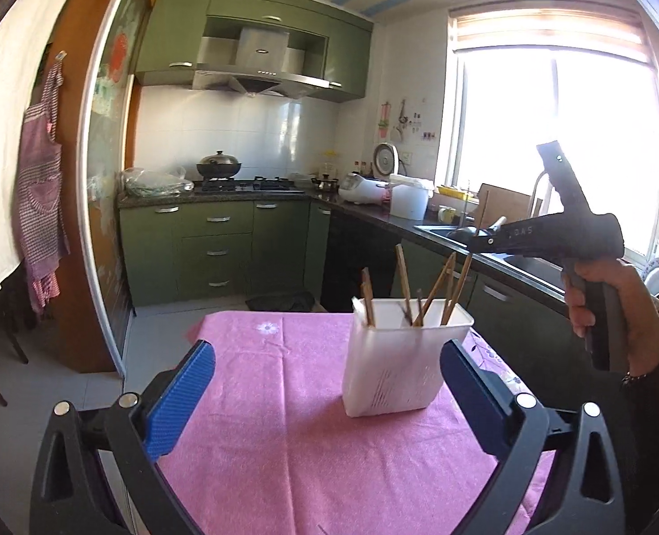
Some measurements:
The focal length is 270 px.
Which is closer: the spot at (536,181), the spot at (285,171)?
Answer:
The spot at (536,181)
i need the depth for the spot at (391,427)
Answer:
324 mm
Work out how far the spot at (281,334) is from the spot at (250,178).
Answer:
1929 mm
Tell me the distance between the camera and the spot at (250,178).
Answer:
2129 mm
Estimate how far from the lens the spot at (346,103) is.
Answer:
2143 mm
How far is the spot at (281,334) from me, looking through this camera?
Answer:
502 mm
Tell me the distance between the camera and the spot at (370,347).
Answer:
282 mm
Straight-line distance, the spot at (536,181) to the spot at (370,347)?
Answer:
1173 mm
